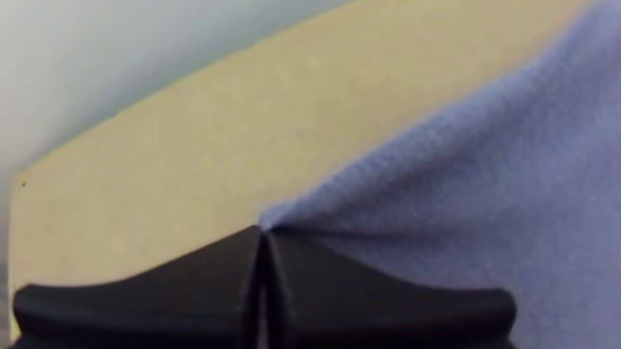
* **the spot at pixel (423, 54) z-depth:** 14 inches.
* **distance camera to the spot at pixel (355, 100):** 13 inches.
* **camera depth of the spot at pixel (49, 224):** 13 inches.
* **spatial distance the spot at pixel (156, 110) to the spot at pixel (158, 220):** 6 inches.
